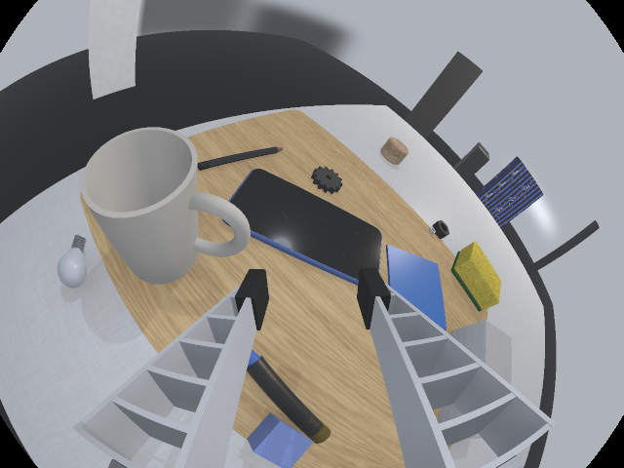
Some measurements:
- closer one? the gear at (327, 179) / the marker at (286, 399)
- the marker
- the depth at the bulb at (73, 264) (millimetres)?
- 91 mm
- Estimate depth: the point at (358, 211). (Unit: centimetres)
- 26 cm
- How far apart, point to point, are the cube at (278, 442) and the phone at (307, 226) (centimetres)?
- 18 cm
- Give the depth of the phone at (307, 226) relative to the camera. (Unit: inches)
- 8 in
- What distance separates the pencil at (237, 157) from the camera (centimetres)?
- 22 cm
